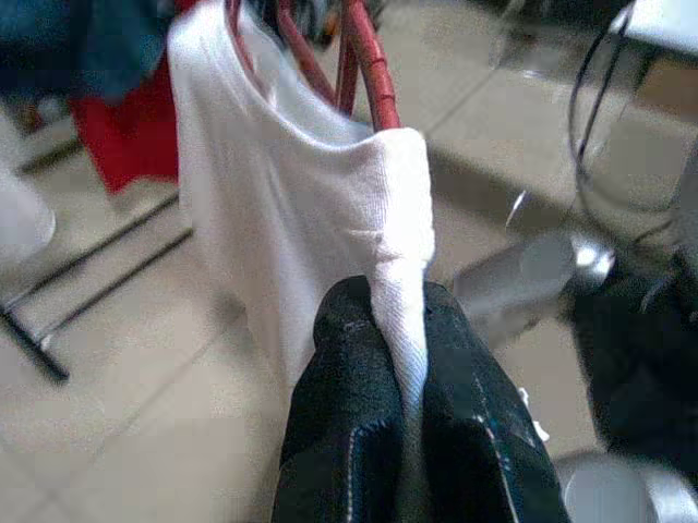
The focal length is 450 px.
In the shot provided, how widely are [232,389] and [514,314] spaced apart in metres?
0.688

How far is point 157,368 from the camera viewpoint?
96.8 centimetres

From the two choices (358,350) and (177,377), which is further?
(177,377)

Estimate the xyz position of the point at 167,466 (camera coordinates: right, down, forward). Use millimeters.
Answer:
(-355, 397, 860)

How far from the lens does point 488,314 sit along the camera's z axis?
48.2 centimetres

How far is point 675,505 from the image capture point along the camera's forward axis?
11.15 inches

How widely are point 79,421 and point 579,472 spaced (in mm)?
935

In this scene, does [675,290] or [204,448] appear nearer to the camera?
[675,290]

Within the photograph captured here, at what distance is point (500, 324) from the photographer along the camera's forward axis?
18.92 inches

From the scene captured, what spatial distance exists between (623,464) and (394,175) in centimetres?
32.7

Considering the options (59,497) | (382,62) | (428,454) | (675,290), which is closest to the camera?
(428,454)

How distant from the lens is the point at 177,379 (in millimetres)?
959

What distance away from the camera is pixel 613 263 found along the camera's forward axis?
1.319ft

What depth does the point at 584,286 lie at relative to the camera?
407mm

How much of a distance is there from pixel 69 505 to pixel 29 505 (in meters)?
0.068

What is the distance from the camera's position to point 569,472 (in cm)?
31.4

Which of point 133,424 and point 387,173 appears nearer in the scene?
point 387,173

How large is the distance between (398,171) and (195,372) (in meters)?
0.993

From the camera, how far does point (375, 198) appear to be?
0.267ft

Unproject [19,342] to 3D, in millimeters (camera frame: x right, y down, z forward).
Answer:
(-732, 176, 979)

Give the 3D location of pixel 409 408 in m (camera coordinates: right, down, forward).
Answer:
(0.008, 0.020, 0.062)

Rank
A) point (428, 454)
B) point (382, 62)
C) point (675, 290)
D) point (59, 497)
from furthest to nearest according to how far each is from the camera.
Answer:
point (59, 497) > point (675, 290) > point (382, 62) > point (428, 454)

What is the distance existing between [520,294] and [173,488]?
755 mm
